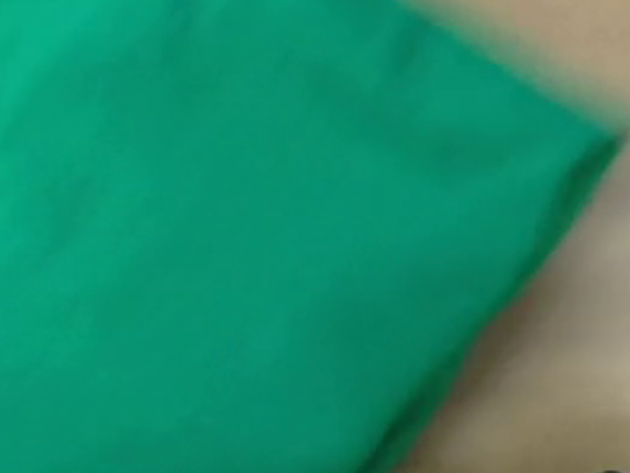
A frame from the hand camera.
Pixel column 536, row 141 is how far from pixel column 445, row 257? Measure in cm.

~3.4 cm

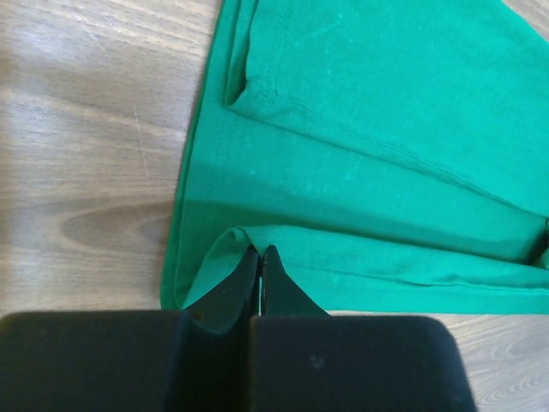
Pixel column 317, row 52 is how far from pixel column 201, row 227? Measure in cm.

~12.2 cm

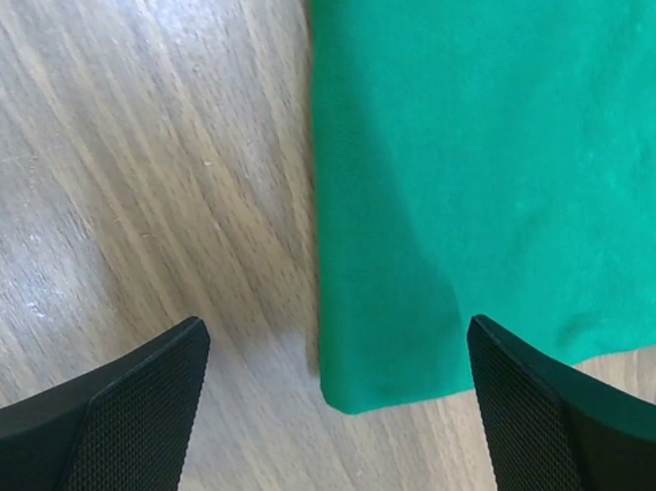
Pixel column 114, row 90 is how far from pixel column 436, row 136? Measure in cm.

~9.5 cm

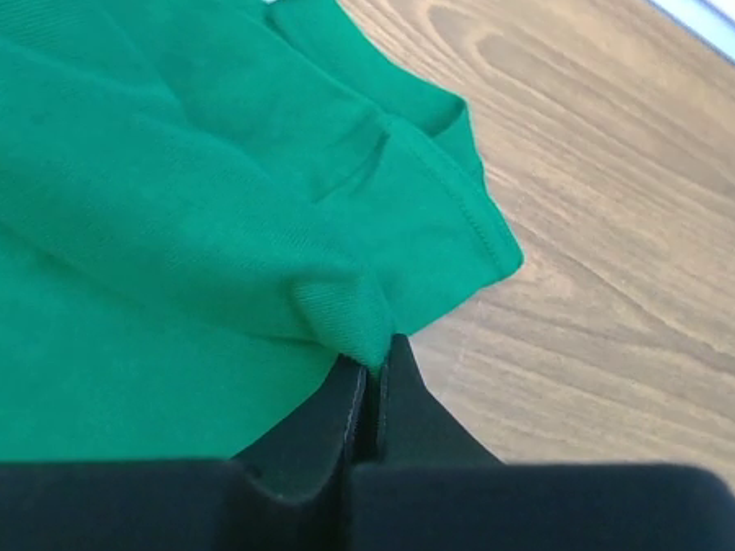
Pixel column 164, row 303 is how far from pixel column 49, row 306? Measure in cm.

~3.3 cm

